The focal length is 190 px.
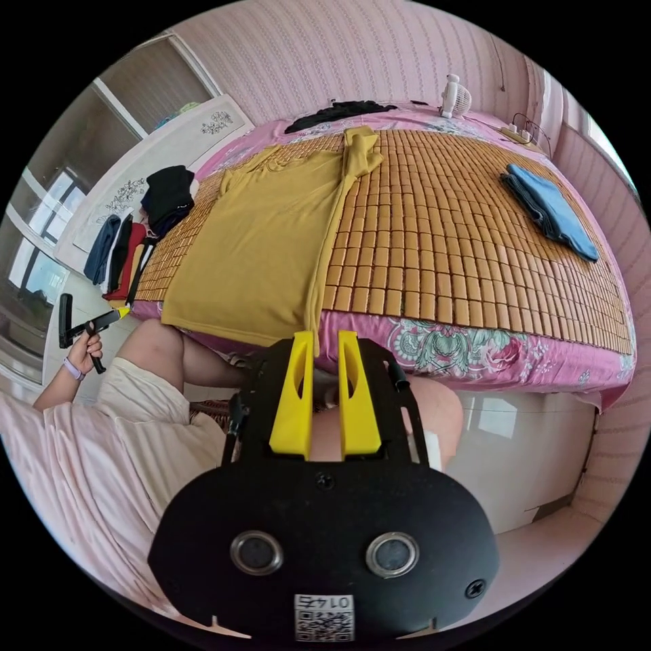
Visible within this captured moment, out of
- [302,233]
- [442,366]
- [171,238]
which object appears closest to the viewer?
[442,366]

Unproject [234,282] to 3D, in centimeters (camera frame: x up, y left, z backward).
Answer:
(9.7, 18.1, -34.0)

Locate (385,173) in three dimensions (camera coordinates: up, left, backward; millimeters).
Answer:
(378, -141, -348)

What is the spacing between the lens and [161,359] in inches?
13.87

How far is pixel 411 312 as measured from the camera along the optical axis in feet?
0.776

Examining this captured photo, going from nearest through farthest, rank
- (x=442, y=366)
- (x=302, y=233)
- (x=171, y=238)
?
(x=442, y=366) → (x=302, y=233) → (x=171, y=238)

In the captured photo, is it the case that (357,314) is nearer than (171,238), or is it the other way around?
(357,314)

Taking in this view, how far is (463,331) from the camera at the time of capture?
0.708 ft

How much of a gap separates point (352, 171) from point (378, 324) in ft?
1.307

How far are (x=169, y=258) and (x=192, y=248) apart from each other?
6.39 inches

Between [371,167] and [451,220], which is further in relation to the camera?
[371,167]

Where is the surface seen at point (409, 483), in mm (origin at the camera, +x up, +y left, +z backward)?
(-44, -24, -41)

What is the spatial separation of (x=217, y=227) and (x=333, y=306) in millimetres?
443

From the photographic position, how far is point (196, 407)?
34.9 centimetres

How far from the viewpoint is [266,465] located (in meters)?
0.047

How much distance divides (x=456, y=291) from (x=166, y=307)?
0.627 m

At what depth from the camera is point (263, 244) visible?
14.00 inches

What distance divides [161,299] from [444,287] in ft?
2.217

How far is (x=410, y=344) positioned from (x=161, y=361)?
20.75 inches

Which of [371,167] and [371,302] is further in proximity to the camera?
[371,167]

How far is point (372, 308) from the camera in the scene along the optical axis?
0.828 ft

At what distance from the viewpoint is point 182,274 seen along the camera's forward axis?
1.359ft

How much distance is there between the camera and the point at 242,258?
36.0 centimetres
